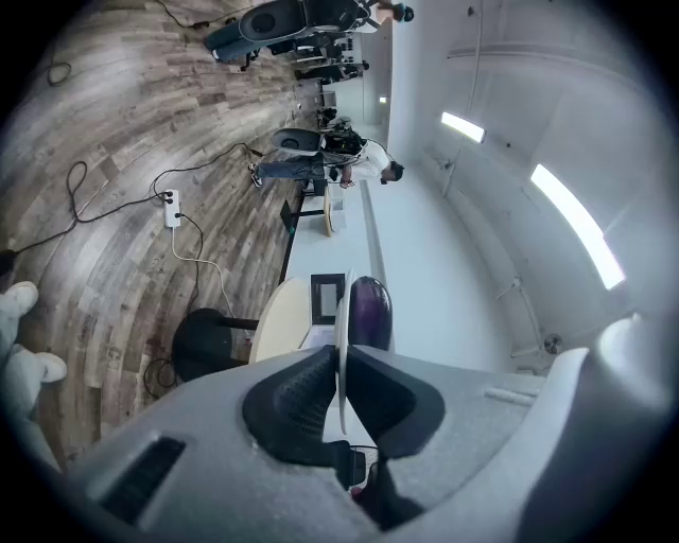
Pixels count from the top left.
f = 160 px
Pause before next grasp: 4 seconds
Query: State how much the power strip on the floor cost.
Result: I can't tell what the power strip cost from a photo.
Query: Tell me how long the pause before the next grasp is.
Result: 4 seconds
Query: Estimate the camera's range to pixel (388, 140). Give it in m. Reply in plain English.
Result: The photo places pixel (388, 140) at a depth of 3.47 metres.
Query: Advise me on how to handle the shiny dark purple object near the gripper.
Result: Grip it gently around its widest part so that its smooth surface isn't dented or dropped.
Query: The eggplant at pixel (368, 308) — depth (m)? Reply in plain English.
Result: The camera sees the eggplant at pixel (368, 308) at a depth of 0.13 metres.
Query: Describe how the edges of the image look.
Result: The corners fade to black and the view is curved, as with a fisheye lens.
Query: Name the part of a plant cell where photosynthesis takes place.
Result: Photosynthesis takes place in the chloroplasts.
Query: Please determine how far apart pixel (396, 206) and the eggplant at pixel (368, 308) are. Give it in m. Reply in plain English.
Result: Between pixel (396, 206) and the eggplant at pixel (368, 308), the distance is 3.14 metres.
